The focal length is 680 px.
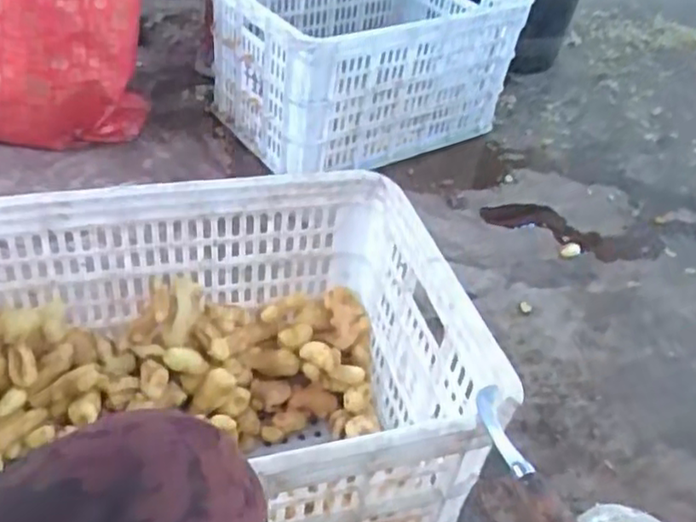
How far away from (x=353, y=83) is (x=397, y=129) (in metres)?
0.16

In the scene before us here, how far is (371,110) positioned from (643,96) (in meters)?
0.72

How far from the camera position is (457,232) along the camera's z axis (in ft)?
3.79

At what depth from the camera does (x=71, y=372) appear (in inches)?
29.51

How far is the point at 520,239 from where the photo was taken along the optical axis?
3.806 feet

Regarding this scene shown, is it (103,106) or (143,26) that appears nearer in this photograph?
(103,106)

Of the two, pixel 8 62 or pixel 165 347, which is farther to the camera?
pixel 8 62

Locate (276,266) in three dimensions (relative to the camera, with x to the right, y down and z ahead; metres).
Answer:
(-0.087, 0.007, 0.830)

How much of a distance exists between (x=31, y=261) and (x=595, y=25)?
1512 mm

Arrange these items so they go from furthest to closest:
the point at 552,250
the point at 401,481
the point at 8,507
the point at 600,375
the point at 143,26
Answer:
1. the point at 143,26
2. the point at 552,250
3. the point at 600,375
4. the point at 401,481
5. the point at 8,507

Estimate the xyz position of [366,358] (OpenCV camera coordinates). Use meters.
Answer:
(0.023, 0.122, 0.854)

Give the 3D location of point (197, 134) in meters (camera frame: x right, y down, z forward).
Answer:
(-0.285, -0.240, 1.280)

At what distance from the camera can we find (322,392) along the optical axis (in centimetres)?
85.0

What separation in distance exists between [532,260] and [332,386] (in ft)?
1.49

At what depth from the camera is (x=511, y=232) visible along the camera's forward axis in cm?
117.4

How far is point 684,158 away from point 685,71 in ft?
1.23

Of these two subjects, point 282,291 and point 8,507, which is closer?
point 8,507

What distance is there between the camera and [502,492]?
832 mm

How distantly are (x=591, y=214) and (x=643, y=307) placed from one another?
22.1 cm

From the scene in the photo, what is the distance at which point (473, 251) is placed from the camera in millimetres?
1125

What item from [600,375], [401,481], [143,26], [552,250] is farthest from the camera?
[143,26]

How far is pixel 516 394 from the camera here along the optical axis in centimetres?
56.7

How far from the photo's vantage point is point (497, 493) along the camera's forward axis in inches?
32.61
